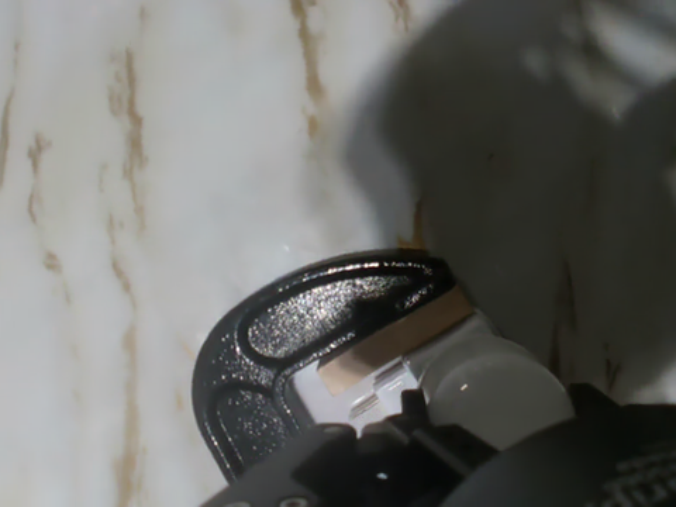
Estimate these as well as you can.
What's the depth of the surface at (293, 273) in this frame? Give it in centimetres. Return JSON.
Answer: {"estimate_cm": 29.8}
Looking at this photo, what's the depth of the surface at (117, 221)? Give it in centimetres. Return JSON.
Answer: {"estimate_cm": 31.7}
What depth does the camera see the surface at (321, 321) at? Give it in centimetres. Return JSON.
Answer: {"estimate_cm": 29.6}
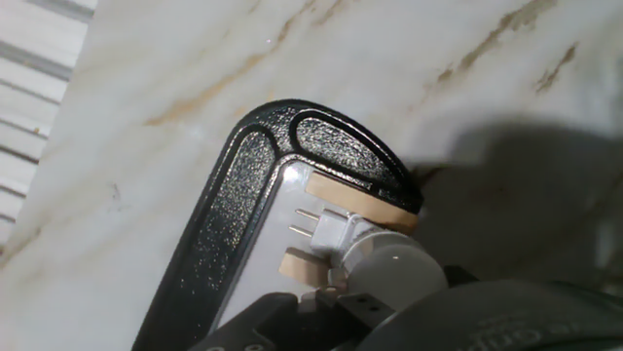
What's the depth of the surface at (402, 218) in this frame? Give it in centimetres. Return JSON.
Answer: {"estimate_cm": 28.9}
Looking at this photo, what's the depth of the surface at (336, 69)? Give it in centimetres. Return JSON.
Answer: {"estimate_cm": 31.4}
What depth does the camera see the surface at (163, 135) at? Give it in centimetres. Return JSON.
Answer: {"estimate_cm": 31.6}
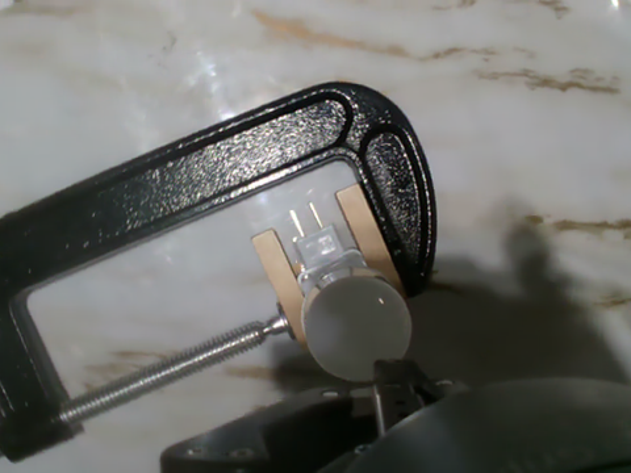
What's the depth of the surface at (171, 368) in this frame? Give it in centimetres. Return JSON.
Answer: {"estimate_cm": 35.5}
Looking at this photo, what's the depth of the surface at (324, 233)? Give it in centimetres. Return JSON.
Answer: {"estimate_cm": 35.8}
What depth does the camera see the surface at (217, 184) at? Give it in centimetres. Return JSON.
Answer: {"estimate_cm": 35.5}
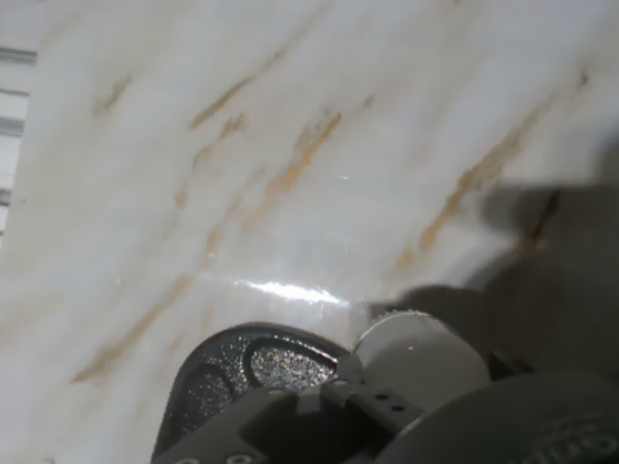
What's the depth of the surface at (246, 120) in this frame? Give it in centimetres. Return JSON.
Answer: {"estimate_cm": 35.8}
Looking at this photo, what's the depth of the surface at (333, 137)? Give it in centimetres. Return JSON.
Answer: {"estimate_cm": 35.1}
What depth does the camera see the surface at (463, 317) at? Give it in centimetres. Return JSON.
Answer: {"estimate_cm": 33.8}
